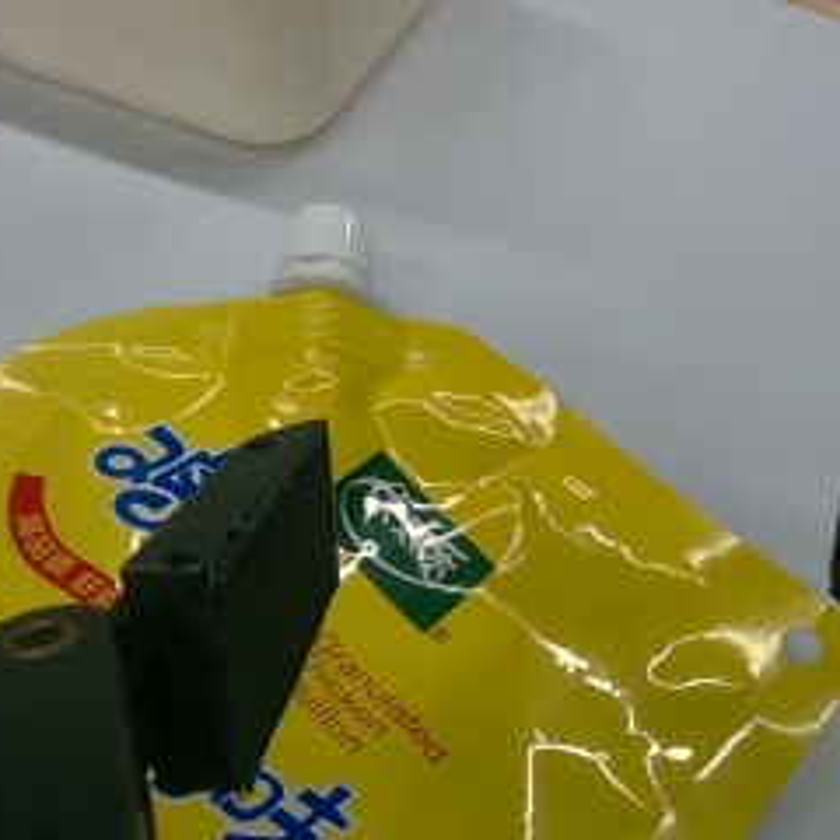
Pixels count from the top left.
- For a vector drawn from the packet at pixel <561, 691> to the white cap at pixel <327, 243> in image coordinates, does its horizontal component point left or right?
Options: left | right
- left
- In a horizontally flipped copy of this photo, is the packet at pixel <561, 691> to the right or left of the white cap at pixel <327, 243>?
Options: right | left
- left
